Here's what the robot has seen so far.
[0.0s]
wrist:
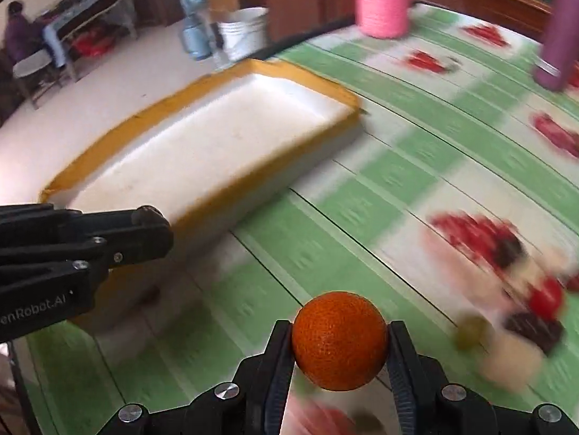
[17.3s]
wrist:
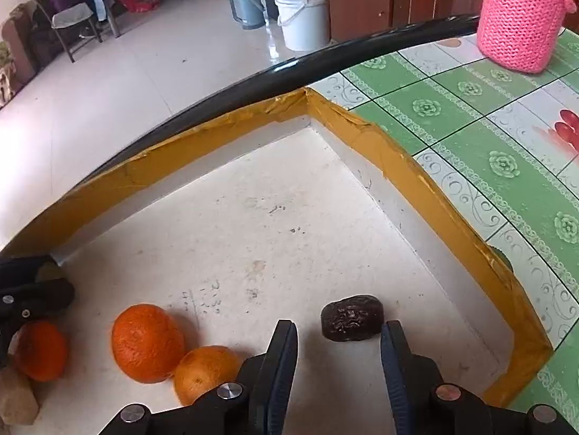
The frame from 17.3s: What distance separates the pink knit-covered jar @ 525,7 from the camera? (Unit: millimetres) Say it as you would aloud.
One hundred eighty-one millimetres
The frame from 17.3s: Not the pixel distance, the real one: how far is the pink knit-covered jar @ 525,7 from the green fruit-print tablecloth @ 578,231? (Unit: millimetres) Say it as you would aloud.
One hundred eighty-seven millimetres
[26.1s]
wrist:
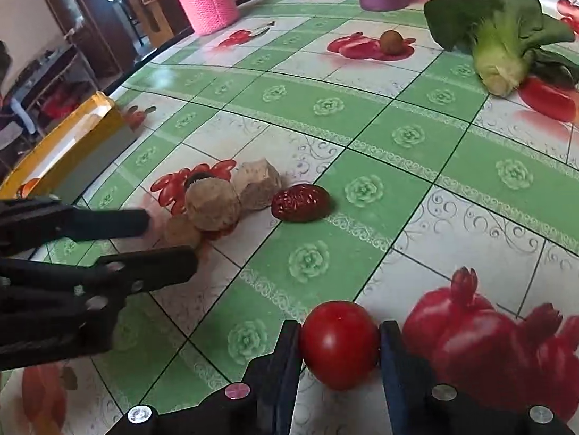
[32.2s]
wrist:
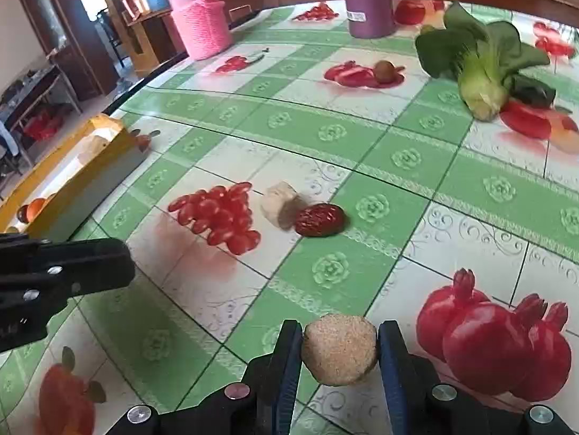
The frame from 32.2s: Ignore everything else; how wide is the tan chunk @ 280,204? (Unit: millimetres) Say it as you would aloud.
Twenty-three millimetres
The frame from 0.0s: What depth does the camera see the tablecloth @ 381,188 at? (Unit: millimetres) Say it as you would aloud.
Two hundred sixty millimetres
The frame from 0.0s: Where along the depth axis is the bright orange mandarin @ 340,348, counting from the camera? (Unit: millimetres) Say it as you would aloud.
One hundred one millimetres
